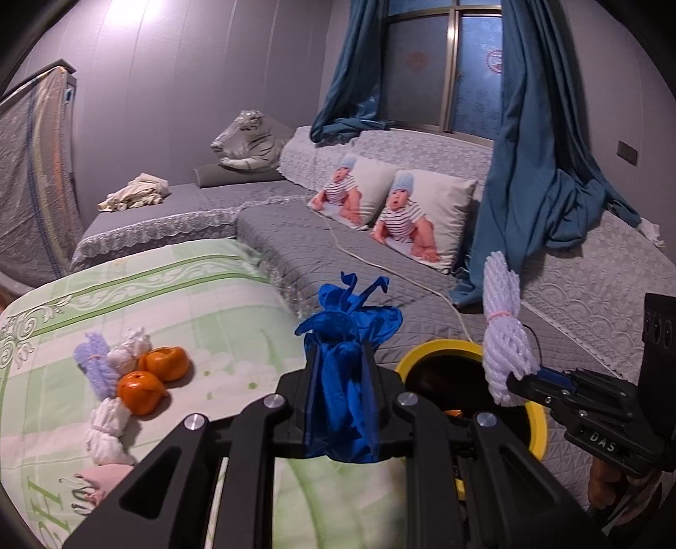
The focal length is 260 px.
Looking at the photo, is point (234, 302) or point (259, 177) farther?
point (259, 177)

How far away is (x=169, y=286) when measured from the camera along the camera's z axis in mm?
404

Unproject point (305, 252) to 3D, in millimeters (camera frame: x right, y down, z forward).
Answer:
(-110, -116, 864)

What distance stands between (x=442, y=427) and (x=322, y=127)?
186.1 cm

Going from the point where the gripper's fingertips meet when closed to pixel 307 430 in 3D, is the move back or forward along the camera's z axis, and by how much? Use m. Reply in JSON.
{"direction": "back", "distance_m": 0.061}

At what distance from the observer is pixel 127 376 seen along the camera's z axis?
0.211 metres

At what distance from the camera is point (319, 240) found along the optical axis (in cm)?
96.2

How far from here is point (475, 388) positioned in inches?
15.58

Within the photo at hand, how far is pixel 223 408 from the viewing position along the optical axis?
240 mm

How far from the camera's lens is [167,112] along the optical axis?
4.432ft

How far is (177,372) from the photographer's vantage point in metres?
0.256

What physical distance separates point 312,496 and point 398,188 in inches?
43.14

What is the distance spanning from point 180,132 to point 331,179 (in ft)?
4.641

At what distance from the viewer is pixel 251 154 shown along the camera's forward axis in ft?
5.902

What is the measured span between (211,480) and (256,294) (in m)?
0.396

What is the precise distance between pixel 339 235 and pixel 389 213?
228mm

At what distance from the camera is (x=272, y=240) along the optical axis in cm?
96.2

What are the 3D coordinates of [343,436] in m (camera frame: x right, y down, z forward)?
(0.002, 0.061, 0.094)

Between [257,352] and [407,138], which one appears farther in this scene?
[407,138]

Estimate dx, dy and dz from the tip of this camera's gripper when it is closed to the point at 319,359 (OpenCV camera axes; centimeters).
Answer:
(-0.8, -0.5, -2.5)

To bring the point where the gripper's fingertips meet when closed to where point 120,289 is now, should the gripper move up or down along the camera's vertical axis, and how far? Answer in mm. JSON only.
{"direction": "up", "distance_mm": 31}

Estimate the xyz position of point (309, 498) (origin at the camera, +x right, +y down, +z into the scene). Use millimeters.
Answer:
(-25, 186, 172)

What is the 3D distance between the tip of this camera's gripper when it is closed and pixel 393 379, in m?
0.044

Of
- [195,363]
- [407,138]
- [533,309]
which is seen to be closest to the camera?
[195,363]

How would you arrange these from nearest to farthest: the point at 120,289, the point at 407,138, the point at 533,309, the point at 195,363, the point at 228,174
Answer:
the point at 195,363, the point at 120,289, the point at 533,309, the point at 407,138, the point at 228,174

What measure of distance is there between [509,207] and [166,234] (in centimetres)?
152.2
